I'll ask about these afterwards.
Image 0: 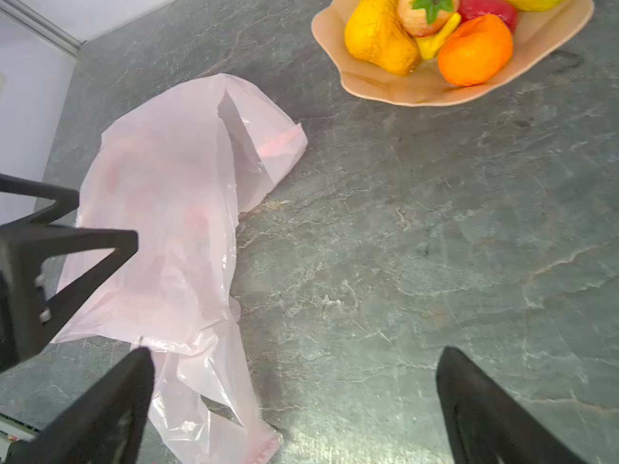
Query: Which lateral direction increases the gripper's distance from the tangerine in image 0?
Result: Left.
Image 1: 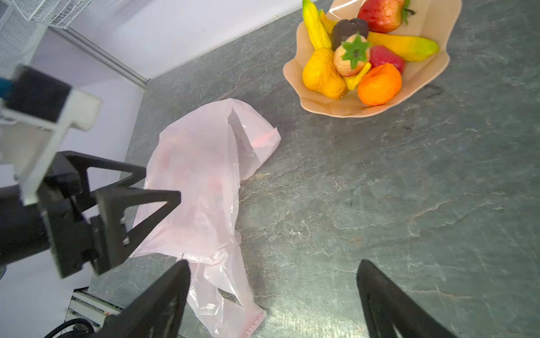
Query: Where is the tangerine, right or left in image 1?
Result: Right.
